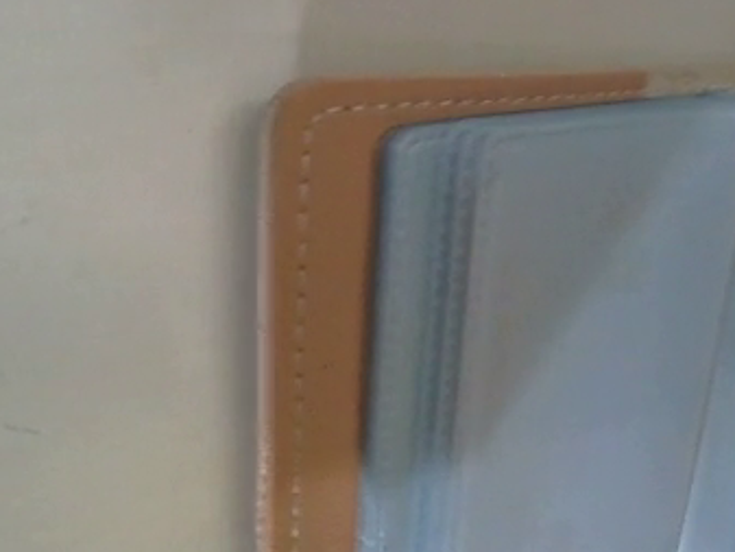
How far is the point at (116, 1) from where the picture was taken (cm)? Answer: approx. 7.3cm
How far is the point at (336, 197) from where the picture was taken (cm)? Answer: approx. 8.5cm
How far is the point at (302, 487) from where the picture was taken (cm)? Answer: approx. 9.3cm
How far is the point at (574, 404) from where the picture was taken (cm)? Answer: approx. 11.2cm
How far is the point at (432, 197) from where the picture was taken (cm)? Answer: approx. 8.8cm
How far is the point at (378, 171) from where the picture was taken (cm)? Answer: approx. 8.7cm
What's the depth of the point at (328, 3) in this frame (cm)? Answer: approx. 8.5cm
Using depth, how far is the point at (116, 1) from the point at (328, 3) (cm)? Answer: approx. 2.2cm
